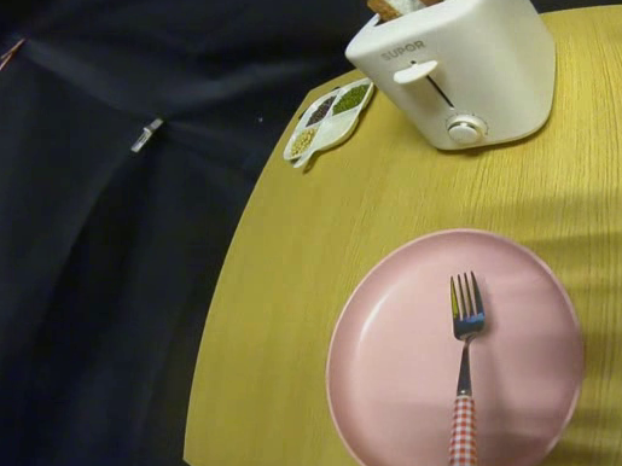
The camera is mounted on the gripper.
At what distance from the camera does the spot at pixel [198, 79] appear? Tell me briefly.
=> Depth: 0.877 m.
dist the spot at pixel [367, 45] to the plate at pixel [396, 362]? Tell me briefly.
=> roughly 0.289 m
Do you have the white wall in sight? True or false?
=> False.
Say the depth of the small sectioned dish. Tell me briefly.
=> It's roughly 0.598 m from the lens.
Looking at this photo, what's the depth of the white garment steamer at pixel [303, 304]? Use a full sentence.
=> I'd need a view that shows the white garment steamer, and this one doesn't.
Estimate depth: the spot at pixel [451, 268]. Tell me briefly.
=> Maybe 0.287 m.
